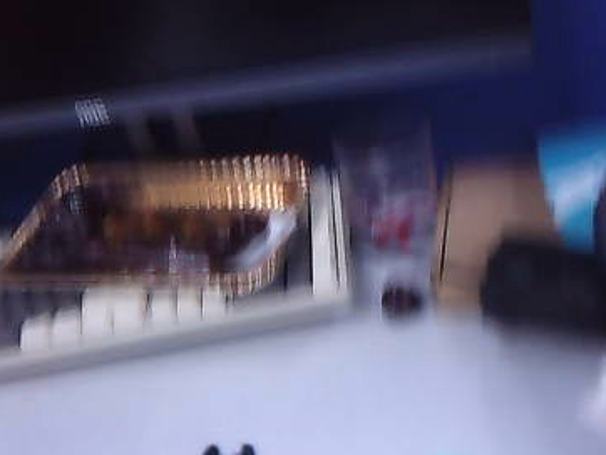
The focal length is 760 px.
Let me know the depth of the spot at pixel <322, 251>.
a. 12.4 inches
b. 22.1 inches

b. 22.1 inches

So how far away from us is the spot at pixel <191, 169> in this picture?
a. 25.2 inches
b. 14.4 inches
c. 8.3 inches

a. 25.2 inches

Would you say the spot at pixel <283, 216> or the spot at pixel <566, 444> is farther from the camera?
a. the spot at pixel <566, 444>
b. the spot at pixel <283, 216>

b. the spot at pixel <283, 216>

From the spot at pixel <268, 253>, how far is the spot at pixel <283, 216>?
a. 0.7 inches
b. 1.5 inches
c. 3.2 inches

b. 1.5 inches

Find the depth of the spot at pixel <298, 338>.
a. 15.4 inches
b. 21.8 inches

b. 21.8 inches

